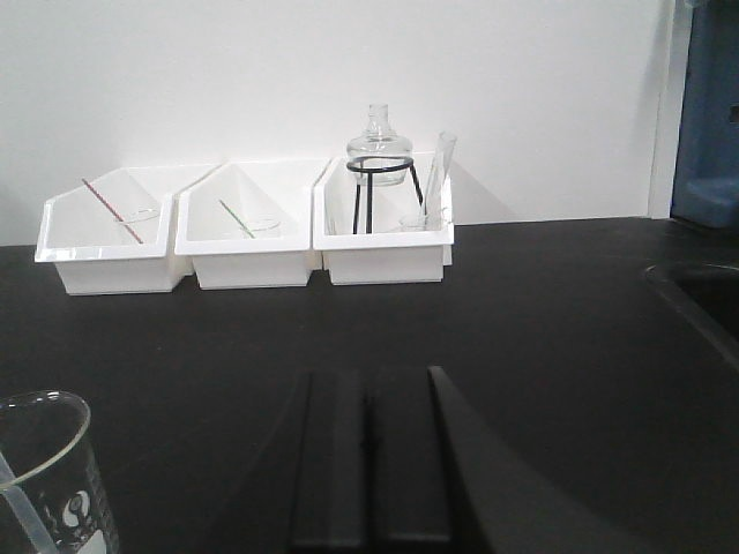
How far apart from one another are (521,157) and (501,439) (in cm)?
50.6

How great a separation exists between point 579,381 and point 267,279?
360 mm

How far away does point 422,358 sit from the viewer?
0.49m

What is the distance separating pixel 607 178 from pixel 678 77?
0.15m

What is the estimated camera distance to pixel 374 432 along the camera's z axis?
9.2cm

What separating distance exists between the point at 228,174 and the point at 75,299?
0.25 meters

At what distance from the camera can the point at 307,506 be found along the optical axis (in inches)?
2.90

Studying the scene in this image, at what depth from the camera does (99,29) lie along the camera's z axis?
0.77 m

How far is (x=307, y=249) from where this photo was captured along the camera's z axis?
62.0cm

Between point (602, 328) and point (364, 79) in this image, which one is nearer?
point (602, 328)

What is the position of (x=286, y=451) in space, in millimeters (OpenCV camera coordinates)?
(-13, 29, 86)

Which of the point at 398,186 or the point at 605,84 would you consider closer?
the point at 398,186

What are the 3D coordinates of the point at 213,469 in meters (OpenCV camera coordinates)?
(-0.105, 0.142, 0.381)

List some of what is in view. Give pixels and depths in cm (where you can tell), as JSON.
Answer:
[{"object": "clear tube", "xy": [439, 173]}, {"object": "glass flask", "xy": [380, 143]}, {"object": "transparent chemical", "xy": [23, 508]}, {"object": "green pipette", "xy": [234, 217], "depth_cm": 76.6}, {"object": "black tabletop", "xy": [554, 324], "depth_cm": 53.3}, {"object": "clear glass beaker", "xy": [64, 463]}]

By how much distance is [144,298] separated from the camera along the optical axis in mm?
657

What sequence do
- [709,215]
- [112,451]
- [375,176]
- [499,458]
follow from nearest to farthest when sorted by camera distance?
[499,458] → [112,451] → [375,176] → [709,215]

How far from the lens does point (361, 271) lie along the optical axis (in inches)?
25.37

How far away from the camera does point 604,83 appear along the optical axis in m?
0.76
